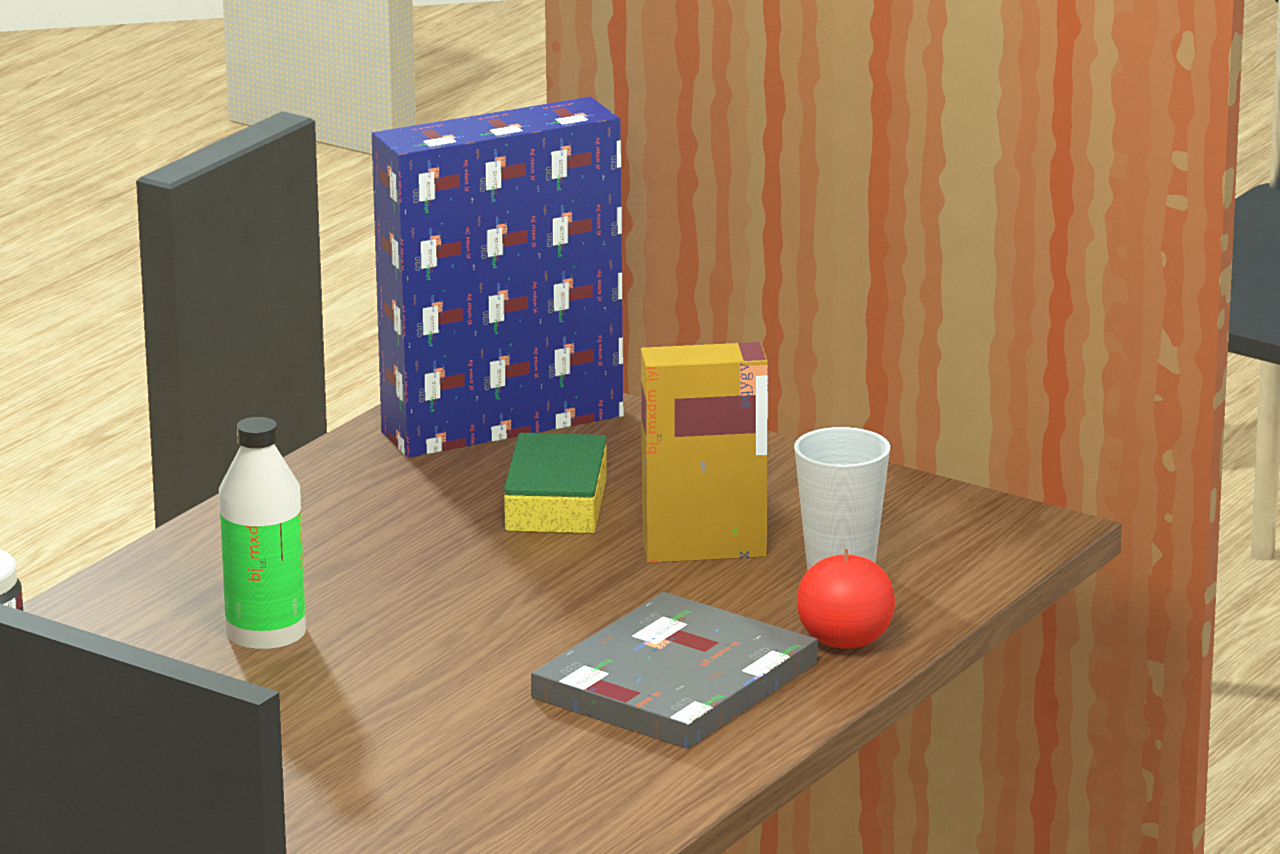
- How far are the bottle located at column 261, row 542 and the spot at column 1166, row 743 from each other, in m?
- approx. 0.89 meters
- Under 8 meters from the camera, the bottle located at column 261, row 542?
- yes
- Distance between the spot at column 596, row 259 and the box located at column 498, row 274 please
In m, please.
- approx. 0.09 meters
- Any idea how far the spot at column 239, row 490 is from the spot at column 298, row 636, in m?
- approx. 0.13 meters
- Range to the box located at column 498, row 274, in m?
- approx. 3.83 meters
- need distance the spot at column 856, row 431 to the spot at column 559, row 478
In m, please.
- approx. 0.26 meters
